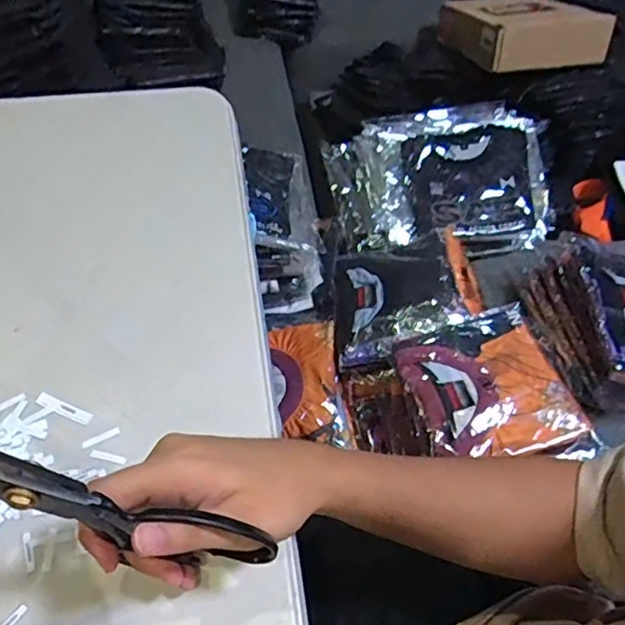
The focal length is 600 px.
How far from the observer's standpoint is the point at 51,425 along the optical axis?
0.42 meters

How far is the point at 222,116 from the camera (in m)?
0.62

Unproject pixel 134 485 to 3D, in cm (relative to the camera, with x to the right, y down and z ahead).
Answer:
(-9.7, 9.4, 31.6)

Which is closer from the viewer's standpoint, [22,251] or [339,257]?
[22,251]

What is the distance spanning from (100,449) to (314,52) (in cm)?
115.4

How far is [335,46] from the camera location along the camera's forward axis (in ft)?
4.50

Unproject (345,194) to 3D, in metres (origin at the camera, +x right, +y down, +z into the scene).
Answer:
(0.055, -0.191, 1.041)

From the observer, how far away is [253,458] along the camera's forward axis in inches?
13.65

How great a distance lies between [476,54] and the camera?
1.21m

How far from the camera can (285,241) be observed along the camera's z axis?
2.655ft

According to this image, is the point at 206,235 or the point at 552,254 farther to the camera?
the point at 552,254

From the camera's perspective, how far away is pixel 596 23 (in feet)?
3.59

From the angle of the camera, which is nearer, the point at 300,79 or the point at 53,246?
the point at 53,246

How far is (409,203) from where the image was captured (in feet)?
3.24

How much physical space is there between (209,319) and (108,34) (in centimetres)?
68.2

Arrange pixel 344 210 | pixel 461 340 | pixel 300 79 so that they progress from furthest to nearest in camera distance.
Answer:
pixel 300 79, pixel 344 210, pixel 461 340

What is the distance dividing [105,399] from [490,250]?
2.421ft

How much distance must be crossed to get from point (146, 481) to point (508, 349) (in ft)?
1.89

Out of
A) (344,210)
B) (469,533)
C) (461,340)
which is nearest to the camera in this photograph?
(469,533)

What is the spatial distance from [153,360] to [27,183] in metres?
0.22

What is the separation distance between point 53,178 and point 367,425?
0.51 meters

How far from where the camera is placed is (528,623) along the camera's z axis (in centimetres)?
47.2

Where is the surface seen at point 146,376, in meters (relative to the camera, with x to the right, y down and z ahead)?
(-0.127, 0.050, 0.453)
